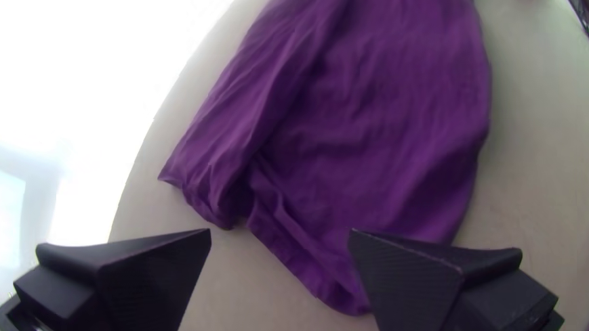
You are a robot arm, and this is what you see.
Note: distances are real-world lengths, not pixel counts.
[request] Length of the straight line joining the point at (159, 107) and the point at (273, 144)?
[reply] 12.8 in
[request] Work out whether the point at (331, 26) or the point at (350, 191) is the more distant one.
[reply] the point at (331, 26)
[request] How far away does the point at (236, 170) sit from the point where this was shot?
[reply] 8.3 in
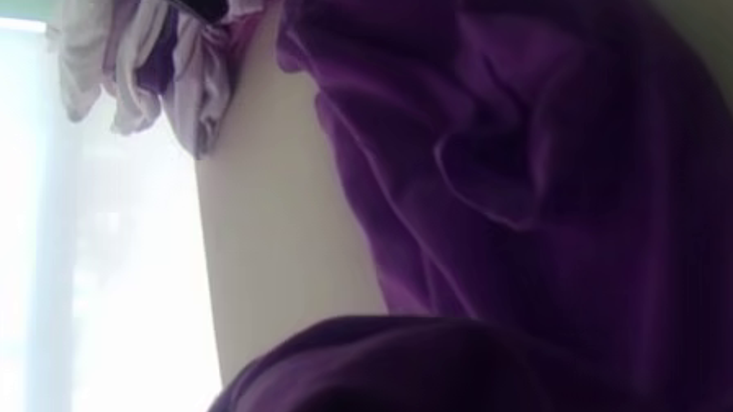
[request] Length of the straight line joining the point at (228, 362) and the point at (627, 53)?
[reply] 16.3 in
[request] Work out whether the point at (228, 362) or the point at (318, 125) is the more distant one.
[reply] the point at (228, 362)
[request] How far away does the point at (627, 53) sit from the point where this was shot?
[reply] 6.3 in
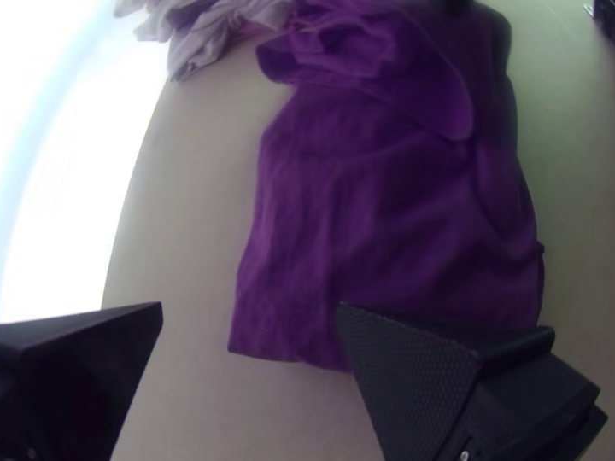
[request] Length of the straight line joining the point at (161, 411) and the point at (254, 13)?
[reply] 18.2 in
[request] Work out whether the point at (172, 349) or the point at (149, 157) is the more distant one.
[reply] the point at (149, 157)
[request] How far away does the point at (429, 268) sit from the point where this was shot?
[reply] 4.9 in
